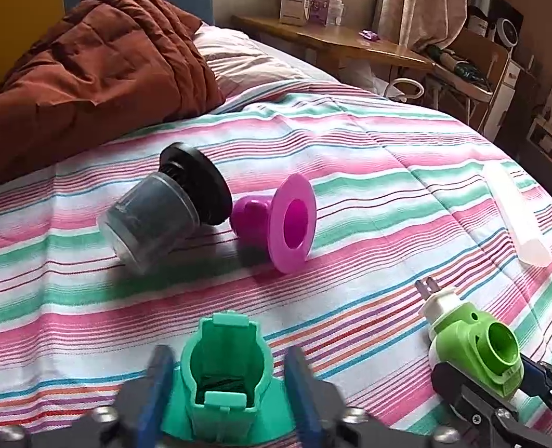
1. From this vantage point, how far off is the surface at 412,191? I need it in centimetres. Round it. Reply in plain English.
29 cm.
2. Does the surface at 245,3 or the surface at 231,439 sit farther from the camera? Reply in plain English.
The more distant is the surface at 245,3.
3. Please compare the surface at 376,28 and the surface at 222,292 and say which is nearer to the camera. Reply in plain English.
The surface at 222,292 is closer.
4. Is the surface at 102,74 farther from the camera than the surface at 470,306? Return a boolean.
true
